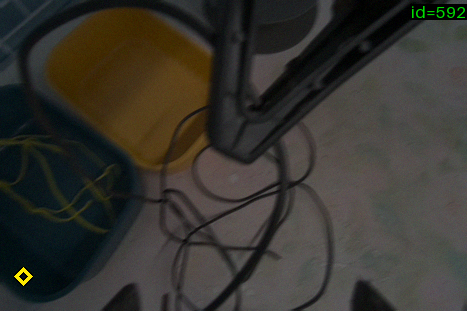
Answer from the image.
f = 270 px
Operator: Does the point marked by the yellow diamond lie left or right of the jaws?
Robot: left
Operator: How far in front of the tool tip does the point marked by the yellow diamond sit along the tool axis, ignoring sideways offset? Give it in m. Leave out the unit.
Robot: 0.15
